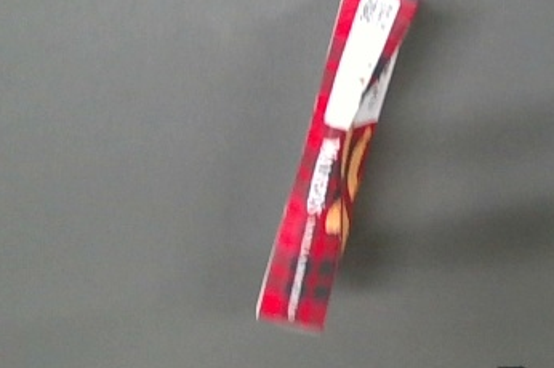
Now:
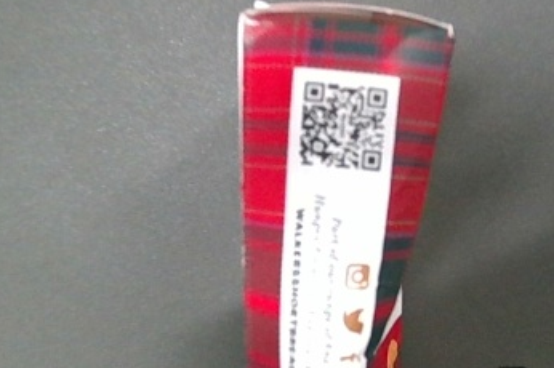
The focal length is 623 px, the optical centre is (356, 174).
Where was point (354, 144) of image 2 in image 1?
[377, 20]
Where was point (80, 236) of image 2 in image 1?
[230, 38]
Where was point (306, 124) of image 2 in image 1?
[364, 8]
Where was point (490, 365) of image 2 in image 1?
[414, 158]
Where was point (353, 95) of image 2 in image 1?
[381, 3]
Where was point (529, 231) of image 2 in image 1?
[451, 96]
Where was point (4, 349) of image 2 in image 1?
[177, 84]
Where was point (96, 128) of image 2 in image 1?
out of view
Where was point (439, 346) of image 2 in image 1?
[391, 141]
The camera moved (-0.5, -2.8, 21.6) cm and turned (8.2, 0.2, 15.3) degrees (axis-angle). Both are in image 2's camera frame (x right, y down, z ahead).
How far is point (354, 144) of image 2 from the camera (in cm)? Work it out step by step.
In image 1: (377, 20)
Lens distortion: small
Corrected for the turn = (377, 20) rotated by (-8.2, -0.2, -15.3) degrees = (346, 111)
Shift in y = 111 - 144 = -33 px
Pixels from centre = 111 - 174 = -63 px
Depth = (focal length × move down - pixels from centre × move ahead) / shift = (623 × (-2.8) - (-63) × 21.6) / (-33) = (-1744.4 - (-1360.8)) / (-33) = -383.6 / (-33) = 11.6 cm
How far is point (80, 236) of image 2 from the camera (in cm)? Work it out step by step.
In image 1: (230, 38)
Lens distortion: small
Corrected for the turn = (230, 38) rotated by (-8.2, -0.2, -15.3) degrees = (211, 166)
Shift in x = 211 - 80 = 131 px
Pixels from centre = 211 - 356 = -145 px
Depth = (focal length × move right - pixels from centre × move ahead) / shift = (623 × (-0.5) - (-145) × 21.6) / 131 = (-311.5 - (-3132)) / 131 = 2820.5 / 131 = 21.5 cm
